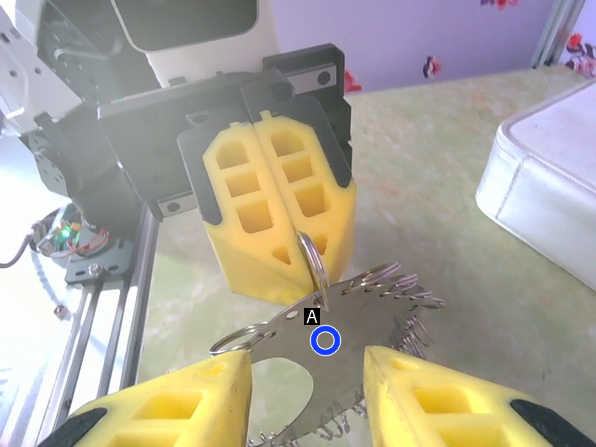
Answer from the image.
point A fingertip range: 1.0 in.
